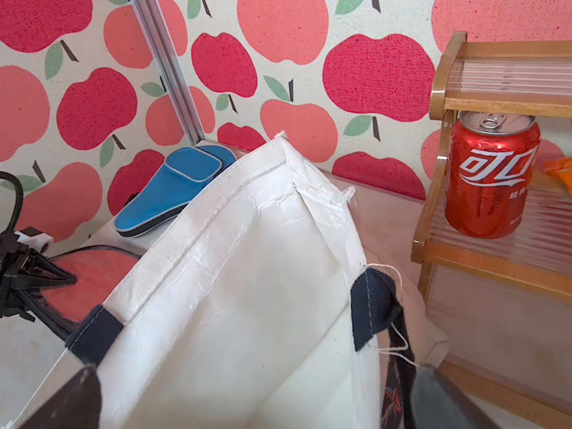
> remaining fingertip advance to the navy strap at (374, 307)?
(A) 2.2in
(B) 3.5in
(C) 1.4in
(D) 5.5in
B
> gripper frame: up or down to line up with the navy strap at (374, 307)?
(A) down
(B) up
A
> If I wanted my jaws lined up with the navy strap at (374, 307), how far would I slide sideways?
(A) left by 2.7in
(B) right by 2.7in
B
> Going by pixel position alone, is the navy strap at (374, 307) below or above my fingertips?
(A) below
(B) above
B
